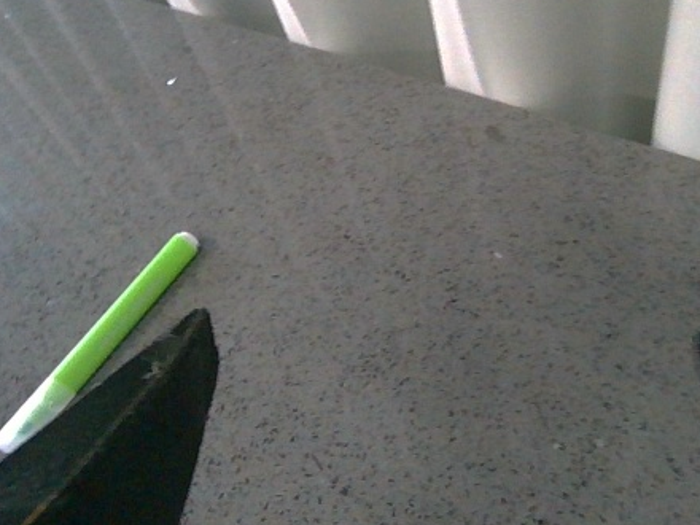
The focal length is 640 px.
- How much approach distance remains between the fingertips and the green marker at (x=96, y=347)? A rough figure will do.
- 6 in
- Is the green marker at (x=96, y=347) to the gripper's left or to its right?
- left
